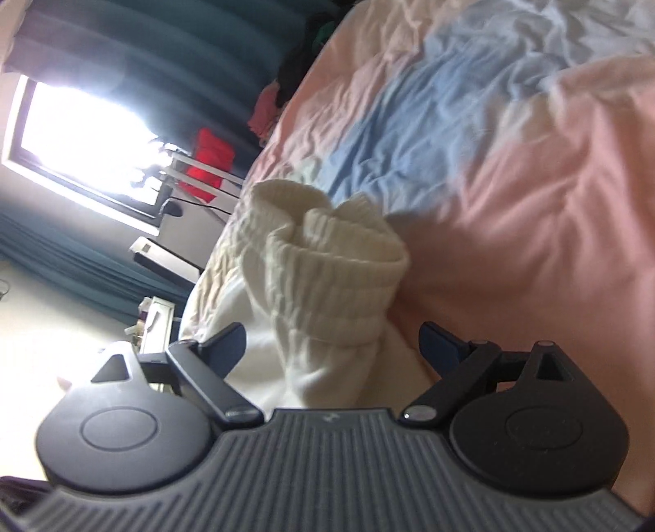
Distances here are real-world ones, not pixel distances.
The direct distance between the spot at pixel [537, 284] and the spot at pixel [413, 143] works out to 197 mm.
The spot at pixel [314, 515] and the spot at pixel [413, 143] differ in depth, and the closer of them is the spot at pixel [314, 515].
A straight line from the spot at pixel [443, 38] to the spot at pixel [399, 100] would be 118 mm long.
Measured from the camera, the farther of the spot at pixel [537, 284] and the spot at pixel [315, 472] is the spot at pixel [537, 284].
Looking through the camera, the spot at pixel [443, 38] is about 308 mm away.
